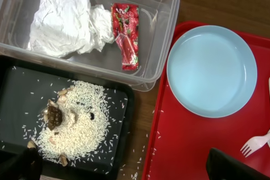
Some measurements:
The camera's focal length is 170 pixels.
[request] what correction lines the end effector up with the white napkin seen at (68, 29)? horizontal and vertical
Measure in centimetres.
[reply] Translate 10.7 cm left and 4.2 cm up.
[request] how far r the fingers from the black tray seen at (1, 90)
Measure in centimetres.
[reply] About 34.1 cm.
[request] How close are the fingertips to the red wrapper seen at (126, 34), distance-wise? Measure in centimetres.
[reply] Around 28.8 cm to the red wrapper seen at (126, 34).
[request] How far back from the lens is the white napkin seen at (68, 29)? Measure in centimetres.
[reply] Its depth is about 32.8 cm.
